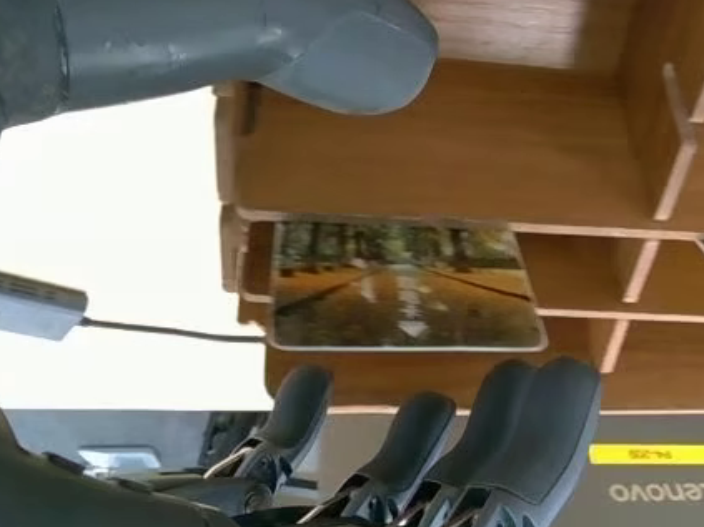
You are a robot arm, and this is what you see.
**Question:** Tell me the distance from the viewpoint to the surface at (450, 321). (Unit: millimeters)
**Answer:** Around 149 millimeters.

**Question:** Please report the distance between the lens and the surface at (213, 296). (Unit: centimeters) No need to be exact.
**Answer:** Around 48 centimeters.

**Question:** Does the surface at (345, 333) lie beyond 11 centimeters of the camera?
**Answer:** Yep.

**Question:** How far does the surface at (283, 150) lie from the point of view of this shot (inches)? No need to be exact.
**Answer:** Around 7 inches.

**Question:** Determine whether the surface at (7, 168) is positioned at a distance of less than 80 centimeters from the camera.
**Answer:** Yep.

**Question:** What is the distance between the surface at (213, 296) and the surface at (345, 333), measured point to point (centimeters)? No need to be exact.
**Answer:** Around 35 centimeters.

